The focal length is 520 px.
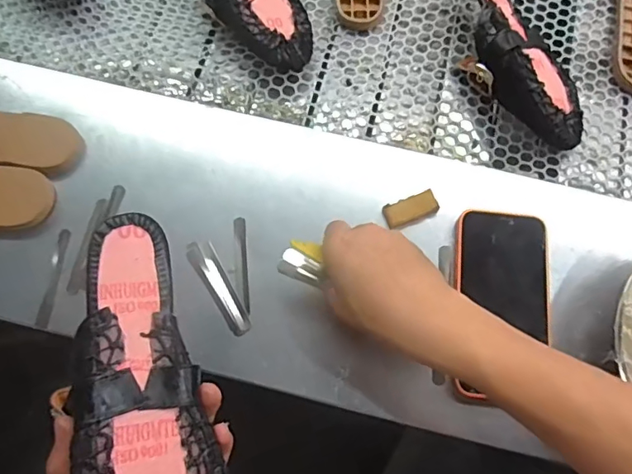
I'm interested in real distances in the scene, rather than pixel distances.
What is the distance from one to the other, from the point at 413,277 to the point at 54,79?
0.432 metres

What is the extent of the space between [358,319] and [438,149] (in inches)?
9.49

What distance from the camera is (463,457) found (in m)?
0.547

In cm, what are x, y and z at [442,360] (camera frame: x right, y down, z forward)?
(7.8, 7.6, 32.0)

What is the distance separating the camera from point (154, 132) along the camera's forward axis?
518mm

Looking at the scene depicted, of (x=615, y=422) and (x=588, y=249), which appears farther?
(x=588, y=249)

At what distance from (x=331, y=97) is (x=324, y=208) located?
136 mm

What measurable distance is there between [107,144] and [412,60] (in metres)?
0.327

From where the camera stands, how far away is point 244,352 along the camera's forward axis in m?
0.449

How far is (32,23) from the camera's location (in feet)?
1.865

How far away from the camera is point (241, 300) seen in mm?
459

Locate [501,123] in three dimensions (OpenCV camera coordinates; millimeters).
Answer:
(195, -120, 529)

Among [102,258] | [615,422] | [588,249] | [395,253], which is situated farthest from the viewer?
[588,249]

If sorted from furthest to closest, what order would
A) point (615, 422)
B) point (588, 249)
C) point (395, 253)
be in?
1. point (588, 249)
2. point (395, 253)
3. point (615, 422)

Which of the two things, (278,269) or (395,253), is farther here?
(278,269)

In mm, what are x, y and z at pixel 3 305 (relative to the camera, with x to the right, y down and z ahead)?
(-269, 59, 465)

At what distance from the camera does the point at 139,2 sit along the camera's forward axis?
0.574 metres

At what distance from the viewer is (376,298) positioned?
348mm

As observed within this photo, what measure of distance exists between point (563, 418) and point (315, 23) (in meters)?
0.461

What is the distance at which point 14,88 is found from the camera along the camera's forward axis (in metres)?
0.535

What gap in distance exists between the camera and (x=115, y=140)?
51.3 cm

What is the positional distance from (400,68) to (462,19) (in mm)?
91

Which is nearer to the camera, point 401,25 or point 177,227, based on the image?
point 177,227
